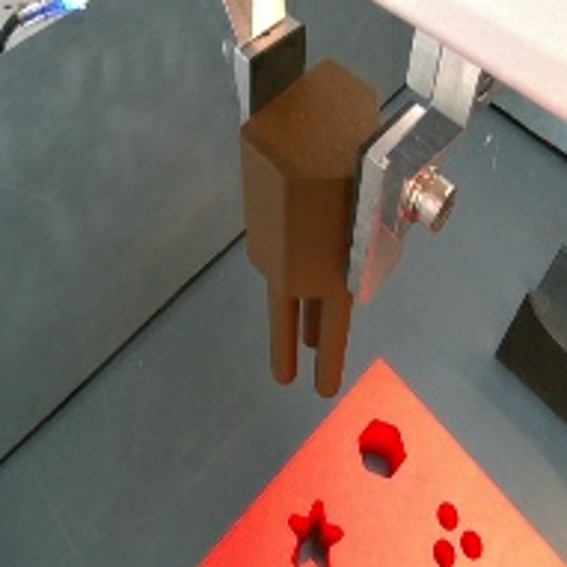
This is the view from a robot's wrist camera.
**Taking depth into account, what's the distance between the spot at x=366, y=37 and the red block at x=408, y=553?**
About 0.429 m.

**Compare the depth of the red block at x=408, y=553 and the spot at x=200, y=390. Which is farther?**
The spot at x=200, y=390 is deeper.

**I want the one farther from the camera, the spot at x=476, y=295 or the spot at x=366, y=37.**
Probably the spot at x=366, y=37.

**Tell me the distance between the camera and the spot at x=81, y=292.**
It's 0.415 m away.

**How far off is the spot at x=99, y=322 from whoever took this picture?**
0.423 m, roughly.

**How far away from the viewer does the spot at x=259, y=390 sit?**
That's 0.418 m.

**If I drew a straight line from the spot at x=476, y=295 to the spot at x=259, y=390, how long would it be?**
approx 0.227 m

